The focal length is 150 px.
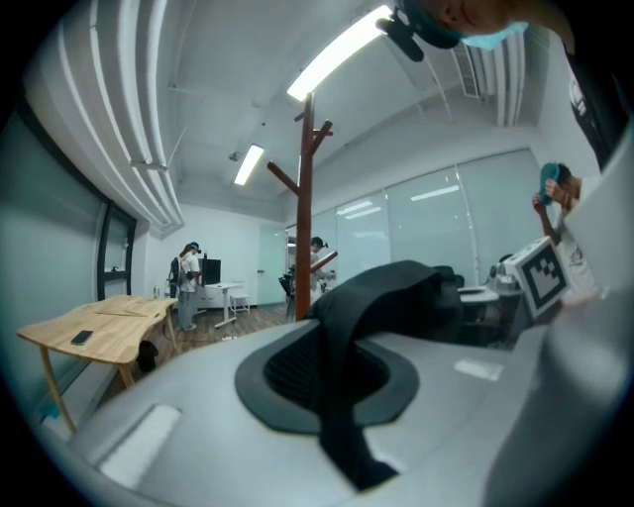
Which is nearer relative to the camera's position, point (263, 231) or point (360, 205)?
point (360, 205)

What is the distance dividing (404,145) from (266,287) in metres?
4.747

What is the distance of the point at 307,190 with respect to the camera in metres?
0.327

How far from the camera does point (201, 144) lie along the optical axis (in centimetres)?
217.6

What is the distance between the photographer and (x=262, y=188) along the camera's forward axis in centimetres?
435.4

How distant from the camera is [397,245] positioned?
85.02 inches

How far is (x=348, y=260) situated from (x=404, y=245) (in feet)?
3.627

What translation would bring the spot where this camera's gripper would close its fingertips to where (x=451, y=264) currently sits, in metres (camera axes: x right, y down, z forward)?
(1.722, 0.140, 1.450)

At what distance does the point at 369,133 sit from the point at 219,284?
174.21 inches

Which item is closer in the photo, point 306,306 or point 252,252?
point 306,306

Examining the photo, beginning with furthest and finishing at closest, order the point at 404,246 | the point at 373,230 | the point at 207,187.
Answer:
the point at 207,187 > the point at 373,230 > the point at 404,246

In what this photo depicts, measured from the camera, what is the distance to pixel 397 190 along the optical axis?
86.71 inches

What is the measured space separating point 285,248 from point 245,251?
131.4cm

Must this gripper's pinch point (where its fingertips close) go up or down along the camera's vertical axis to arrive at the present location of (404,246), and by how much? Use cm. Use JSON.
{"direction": "up", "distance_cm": 11.4}

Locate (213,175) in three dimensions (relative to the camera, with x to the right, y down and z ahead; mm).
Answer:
(-2807, -2003, 3297)

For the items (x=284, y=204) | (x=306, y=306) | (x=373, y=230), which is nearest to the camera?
(x=306, y=306)

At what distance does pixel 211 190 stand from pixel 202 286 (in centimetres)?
280.9

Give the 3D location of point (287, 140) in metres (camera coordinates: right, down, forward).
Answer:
(-0.598, -2.188, 2.546)

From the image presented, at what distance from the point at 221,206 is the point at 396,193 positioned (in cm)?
423.3

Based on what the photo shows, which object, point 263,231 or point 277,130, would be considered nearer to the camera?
point 277,130

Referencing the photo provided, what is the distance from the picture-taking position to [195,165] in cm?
274.7

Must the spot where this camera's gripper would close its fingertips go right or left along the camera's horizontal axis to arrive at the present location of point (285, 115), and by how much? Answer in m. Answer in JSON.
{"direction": "left", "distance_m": 0.542}

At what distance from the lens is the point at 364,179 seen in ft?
8.915

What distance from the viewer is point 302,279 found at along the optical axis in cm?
30.1

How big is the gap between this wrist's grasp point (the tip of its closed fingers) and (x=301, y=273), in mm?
197

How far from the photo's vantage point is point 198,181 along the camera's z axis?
3.238 metres

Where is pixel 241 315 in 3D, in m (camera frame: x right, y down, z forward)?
(-1.877, 1.603, 3.255)
